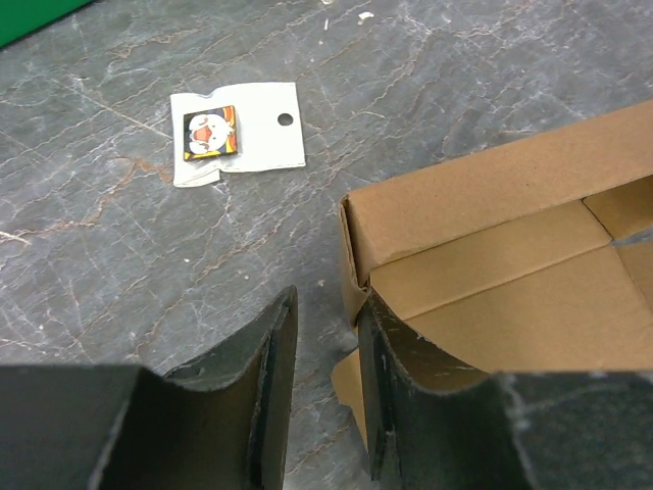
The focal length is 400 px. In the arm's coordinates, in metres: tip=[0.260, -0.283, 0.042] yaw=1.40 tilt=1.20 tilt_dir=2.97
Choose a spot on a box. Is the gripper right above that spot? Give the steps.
Box: pixel (502, 250)
Going straight down, the gripper lands at: (327, 312)
Offset right in the image ≈ 0.080 m
Offset up in the image ≈ 0.027 m
Image right, in the arm's axes = (cos(yaw), sin(yaw)) = (cos(1.40), sin(1.40)) = (0.170, 0.985)
Image up, in the arm's axes = (-sin(yaw), cos(yaw)) = (-0.985, 0.170)
Move = offset right × image right + offset up × image up = 0.080 × (0.170, 0.985) + 0.027 × (-0.985, 0.170) = (-0.013, 0.083) m
New position = tip + move = (0.260, -0.283) + (-0.013, 0.083) = (0.247, -0.200) m
Distance to move = √((-0.013)² + 0.083²) = 0.084 m
Lined up (within 0.02 m)? 0.084 ≥ 0.02, so no
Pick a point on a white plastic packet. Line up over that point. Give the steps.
White plastic packet: pixel (241, 128)
Going straight down, the gripper lands at: (327, 312)
Offset right in the image ≈ -0.042 m
Offset up in the image ≈ 0.088 m
Image right, in the arm's axes = (cos(yaw), sin(yaw)) = (cos(1.40), sin(1.40)) = (0.170, 0.985)
Image up, in the arm's axes = (-sin(yaw), cos(yaw)) = (-0.985, 0.170)
Move = offset right × image right + offset up × image up = -0.042 × (0.170, 0.985) + 0.088 × (-0.985, 0.170) = (-0.094, -0.026) m
New position = tip + move = (0.260, -0.283) + (-0.094, -0.026) = (0.166, -0.309) m
Distance to move = √((-0.094)² + (-0.026)²) = 0.098 m
Lined up before moving (within 0.02 m)? 0.098 ≥ 0.02, so no
